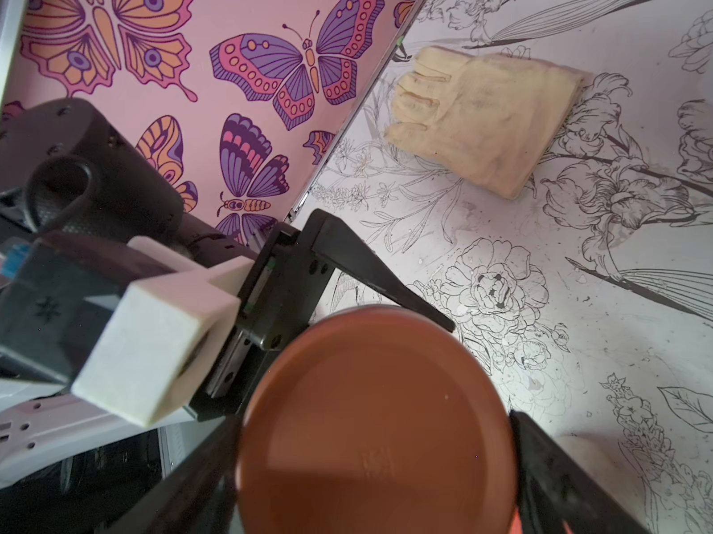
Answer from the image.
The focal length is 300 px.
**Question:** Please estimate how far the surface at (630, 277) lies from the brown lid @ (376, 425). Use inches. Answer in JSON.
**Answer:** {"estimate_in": 11.2}

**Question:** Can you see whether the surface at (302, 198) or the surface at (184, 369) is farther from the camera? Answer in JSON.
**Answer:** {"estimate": "surface at (302, 198)"}

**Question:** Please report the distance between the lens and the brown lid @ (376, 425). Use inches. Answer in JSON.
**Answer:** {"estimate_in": 3.4}

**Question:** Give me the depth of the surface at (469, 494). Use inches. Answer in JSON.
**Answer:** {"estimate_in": 3.2}

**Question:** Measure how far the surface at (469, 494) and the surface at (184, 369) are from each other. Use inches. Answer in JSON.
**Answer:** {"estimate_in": 3.3}

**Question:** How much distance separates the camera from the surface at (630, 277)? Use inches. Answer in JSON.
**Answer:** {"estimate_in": 9.7}

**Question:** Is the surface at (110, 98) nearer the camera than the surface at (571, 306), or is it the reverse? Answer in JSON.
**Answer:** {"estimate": "surface at (571, 306)"}

